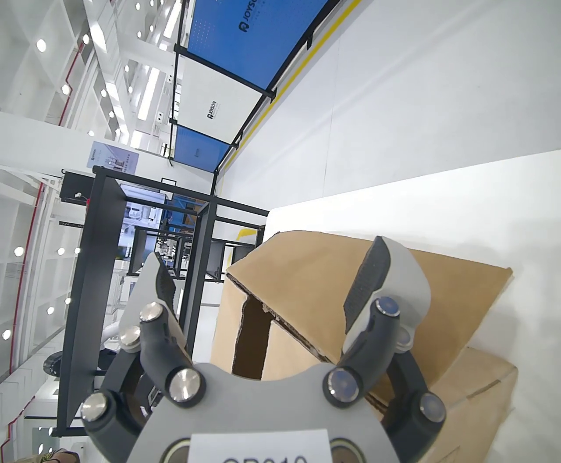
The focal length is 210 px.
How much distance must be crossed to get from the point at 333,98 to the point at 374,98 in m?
0.428

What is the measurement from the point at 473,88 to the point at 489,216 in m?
0.907

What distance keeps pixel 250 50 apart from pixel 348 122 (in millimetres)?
1522

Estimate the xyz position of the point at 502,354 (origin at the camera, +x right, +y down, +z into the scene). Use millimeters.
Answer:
(187, 98, 158)

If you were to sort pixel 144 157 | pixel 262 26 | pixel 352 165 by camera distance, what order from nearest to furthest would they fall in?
pixel 352 165
pixel 262 26
pixel 144 157

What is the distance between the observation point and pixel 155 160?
11.949 ft

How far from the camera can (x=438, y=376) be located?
3.49 inches

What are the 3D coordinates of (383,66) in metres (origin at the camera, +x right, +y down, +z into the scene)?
(0.607, -0.933, 1.108)

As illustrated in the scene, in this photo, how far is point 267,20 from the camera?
1733 millimetres

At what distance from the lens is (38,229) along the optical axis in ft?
11.358

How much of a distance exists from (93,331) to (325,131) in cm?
163.7

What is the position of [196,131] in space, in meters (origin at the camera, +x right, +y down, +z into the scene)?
(-1.208, -1.568, 3.231)

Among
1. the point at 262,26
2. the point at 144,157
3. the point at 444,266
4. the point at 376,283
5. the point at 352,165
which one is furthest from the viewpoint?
the point at 144,157

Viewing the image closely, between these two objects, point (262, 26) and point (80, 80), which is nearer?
point (262, 26)

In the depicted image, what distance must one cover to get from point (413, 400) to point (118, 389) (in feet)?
0.319

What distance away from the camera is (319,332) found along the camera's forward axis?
133 millimetres

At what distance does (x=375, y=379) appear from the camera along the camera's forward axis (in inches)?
2.42

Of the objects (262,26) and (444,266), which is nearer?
(444,266)

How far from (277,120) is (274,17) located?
2.879 feet

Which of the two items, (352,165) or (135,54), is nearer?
(352,165)

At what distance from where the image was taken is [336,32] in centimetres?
158.7

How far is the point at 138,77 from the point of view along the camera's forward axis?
4436 millimetres

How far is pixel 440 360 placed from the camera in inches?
3.67
